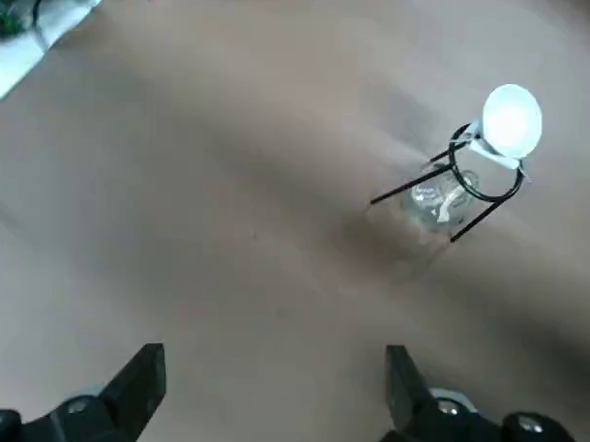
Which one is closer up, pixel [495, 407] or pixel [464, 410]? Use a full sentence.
For pixel [495, 407] versus pixel [464, 410], closer to the camera is pixel [464, 410].
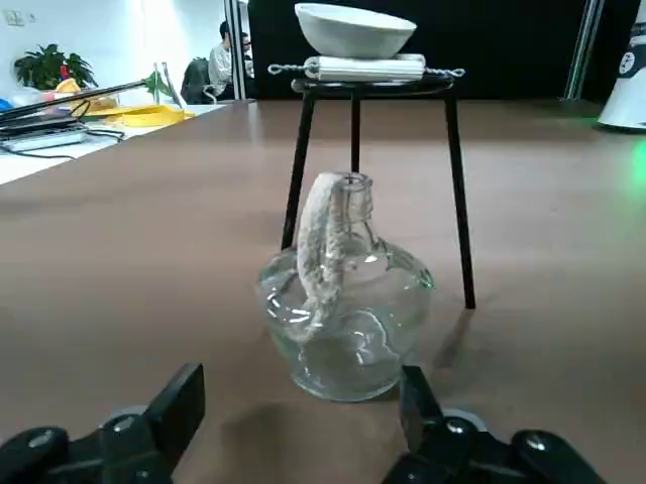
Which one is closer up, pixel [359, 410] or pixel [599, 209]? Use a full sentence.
For pixel [359, 410] versus pixel [599, 209], closer to the camera is pixel [359, 410].
